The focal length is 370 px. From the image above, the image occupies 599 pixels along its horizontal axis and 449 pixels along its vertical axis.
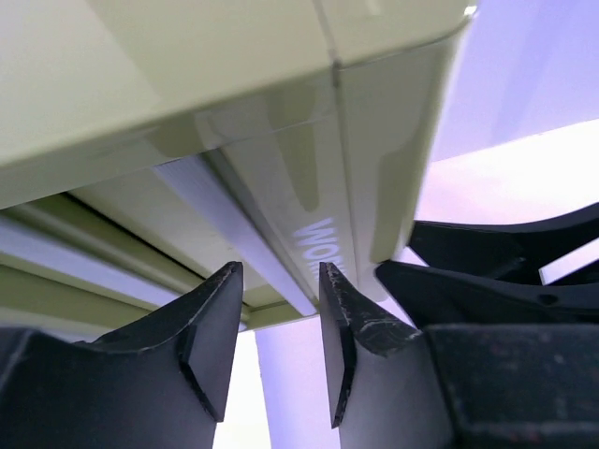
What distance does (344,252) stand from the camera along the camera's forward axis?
179 mm

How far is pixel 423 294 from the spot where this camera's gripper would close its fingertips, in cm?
8.9

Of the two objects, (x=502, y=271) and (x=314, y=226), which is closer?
(x=314, y=226)

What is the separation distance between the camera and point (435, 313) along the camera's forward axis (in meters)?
0.195

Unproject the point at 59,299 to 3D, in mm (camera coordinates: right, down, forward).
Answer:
(-125, 39, 196)

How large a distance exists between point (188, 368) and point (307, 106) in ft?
0.223

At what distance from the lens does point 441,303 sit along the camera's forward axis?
0.191 meters

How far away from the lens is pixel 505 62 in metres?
0.537

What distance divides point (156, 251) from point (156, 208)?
45 mm

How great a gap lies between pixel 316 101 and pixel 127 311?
0.729 feet

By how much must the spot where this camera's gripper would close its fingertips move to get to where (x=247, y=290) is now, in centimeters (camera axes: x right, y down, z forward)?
(-2.7, 2.8, 11.4)

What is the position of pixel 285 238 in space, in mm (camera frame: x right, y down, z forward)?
(-3, 4, 151)

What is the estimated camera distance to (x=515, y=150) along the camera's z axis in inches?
28.39

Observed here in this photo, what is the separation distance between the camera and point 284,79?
73 mm

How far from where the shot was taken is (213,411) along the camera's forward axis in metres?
0.113

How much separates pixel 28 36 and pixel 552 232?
0.836 ft

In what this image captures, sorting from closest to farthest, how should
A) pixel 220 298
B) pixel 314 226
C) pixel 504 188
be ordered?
pixel 220 298 < pixel 314 226 < pixel 504 188

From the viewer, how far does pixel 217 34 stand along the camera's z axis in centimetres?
7.8

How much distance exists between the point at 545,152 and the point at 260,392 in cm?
68.5

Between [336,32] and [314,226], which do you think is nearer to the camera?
[336,32]

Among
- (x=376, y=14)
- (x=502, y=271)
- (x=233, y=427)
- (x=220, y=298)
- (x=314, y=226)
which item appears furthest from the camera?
(x=233, y=427)

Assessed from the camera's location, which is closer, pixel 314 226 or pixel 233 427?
pixel 314 226

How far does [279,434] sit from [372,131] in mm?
616

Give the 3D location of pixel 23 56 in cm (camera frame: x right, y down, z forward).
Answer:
(-6.3, -4.0, 8.5)

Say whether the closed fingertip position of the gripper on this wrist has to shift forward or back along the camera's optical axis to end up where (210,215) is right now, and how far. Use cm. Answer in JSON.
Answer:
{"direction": "back", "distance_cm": 2.8}

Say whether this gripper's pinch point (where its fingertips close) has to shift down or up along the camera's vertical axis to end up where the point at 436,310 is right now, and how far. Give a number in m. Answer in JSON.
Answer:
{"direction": "down", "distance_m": 0.027}

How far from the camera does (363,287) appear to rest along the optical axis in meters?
0.253
